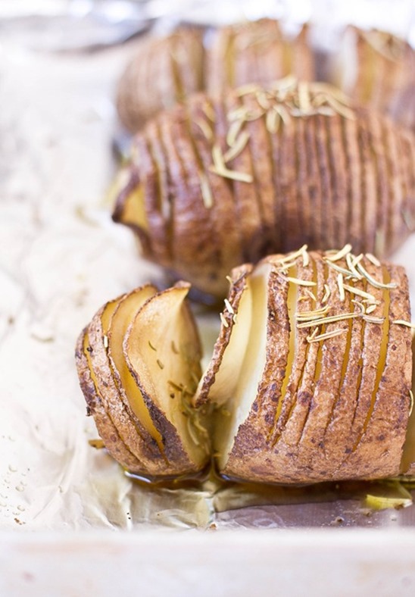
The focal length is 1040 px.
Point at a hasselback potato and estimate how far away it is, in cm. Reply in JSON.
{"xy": [260, 375], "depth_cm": 31.4}
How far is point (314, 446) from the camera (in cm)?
31.1
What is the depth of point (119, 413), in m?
0.31
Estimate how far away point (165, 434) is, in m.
0.32
